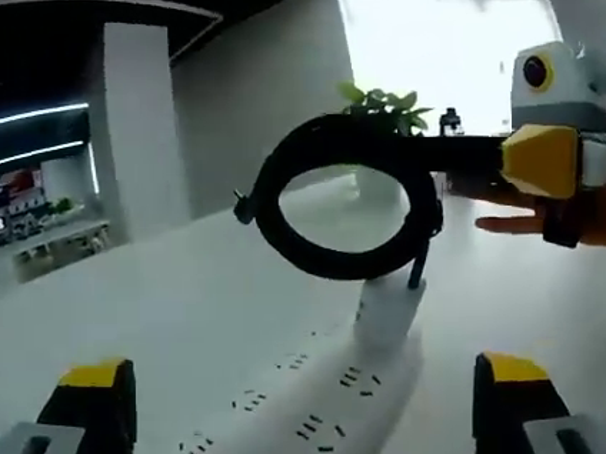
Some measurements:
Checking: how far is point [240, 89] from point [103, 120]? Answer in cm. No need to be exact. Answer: 145cm.
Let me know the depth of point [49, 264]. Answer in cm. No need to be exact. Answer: 251cm.
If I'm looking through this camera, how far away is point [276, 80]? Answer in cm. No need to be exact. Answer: 262cm.
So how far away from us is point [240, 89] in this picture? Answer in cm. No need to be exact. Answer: 286cm.
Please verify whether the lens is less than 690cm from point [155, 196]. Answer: Yes.
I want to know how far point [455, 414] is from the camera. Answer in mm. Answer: 147mm.
